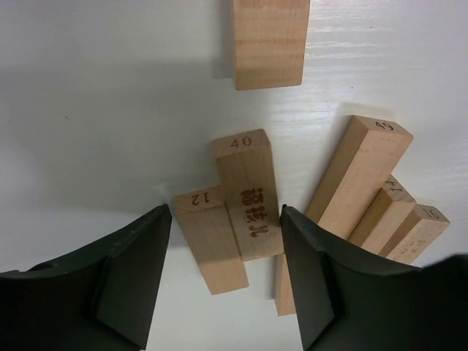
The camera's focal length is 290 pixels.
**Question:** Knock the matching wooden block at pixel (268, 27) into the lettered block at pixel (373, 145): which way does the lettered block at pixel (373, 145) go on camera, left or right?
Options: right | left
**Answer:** right

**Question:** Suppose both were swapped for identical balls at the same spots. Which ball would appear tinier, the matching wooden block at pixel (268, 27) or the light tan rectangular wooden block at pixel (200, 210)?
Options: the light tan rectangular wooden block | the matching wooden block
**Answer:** the light tan rectangular wooden block

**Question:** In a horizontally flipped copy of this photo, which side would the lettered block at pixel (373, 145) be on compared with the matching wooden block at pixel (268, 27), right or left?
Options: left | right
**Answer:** left

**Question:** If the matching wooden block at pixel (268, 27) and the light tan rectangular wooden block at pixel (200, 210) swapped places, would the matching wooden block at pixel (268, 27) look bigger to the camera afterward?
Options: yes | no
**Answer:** no

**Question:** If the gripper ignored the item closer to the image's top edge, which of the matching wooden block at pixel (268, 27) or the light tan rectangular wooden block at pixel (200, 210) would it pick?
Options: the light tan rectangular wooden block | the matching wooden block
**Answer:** the light tan rectangular wooden block

